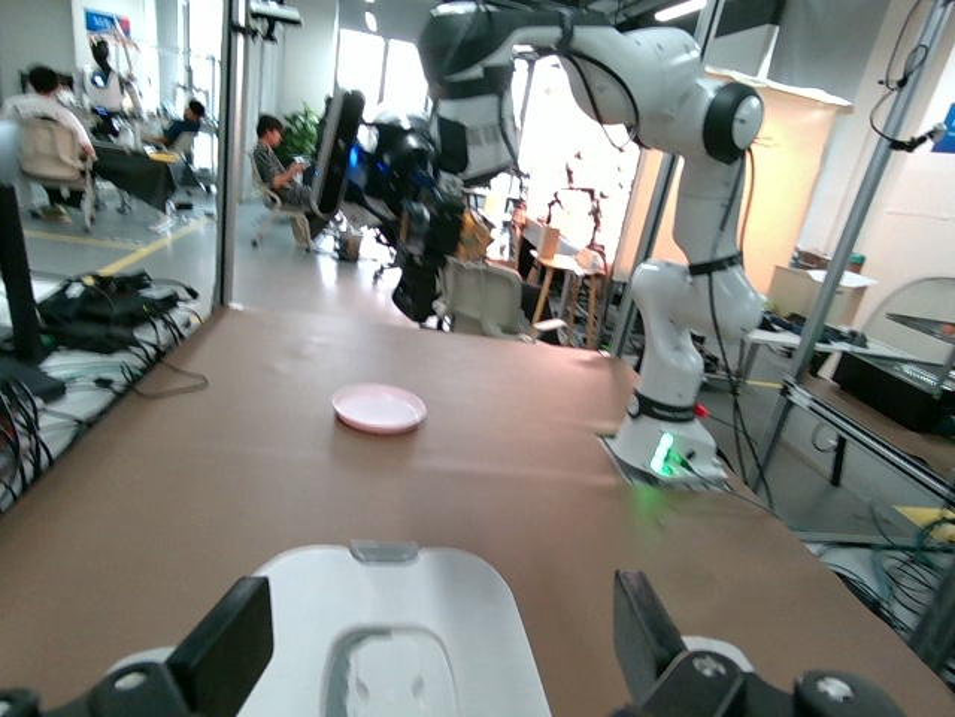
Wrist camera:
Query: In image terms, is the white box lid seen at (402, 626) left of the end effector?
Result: yes
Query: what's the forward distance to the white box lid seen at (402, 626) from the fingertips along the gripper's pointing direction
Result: approximately 31cm
